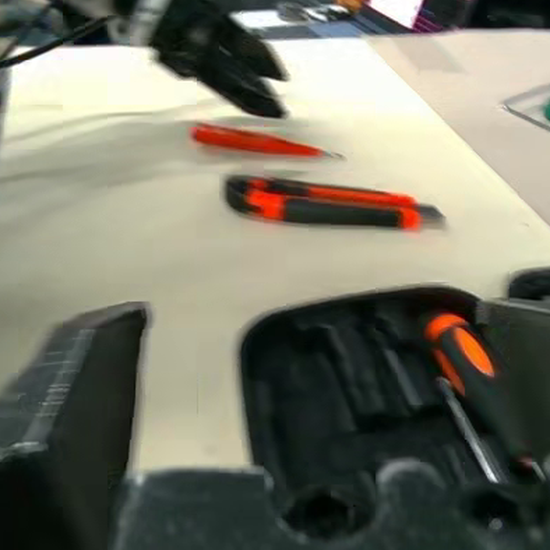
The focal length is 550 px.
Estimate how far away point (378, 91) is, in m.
0.570
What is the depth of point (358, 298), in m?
0.287
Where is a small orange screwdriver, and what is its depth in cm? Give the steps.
Pixel: (207, 134)
Edge pixels: (191, 132), (341, 157)
Size in the image = sqrt((341 - 191)^2 + (157 - 132)^2) = 152 px
True size ≈ 12.5 cm
Distance from the camera = focal length * true size / size in the image = 550 * 12.5 / 152 = 45.2 cm
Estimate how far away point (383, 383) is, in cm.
26.2
